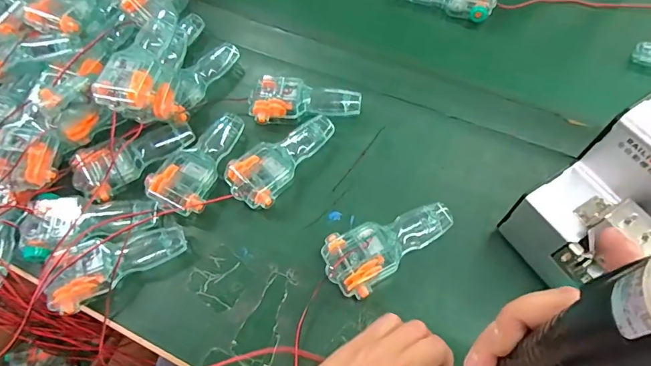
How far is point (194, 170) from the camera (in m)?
0.415
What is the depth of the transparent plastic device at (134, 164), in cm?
42.6
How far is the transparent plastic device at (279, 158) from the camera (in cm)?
43.6
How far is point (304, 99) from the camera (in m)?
0.457
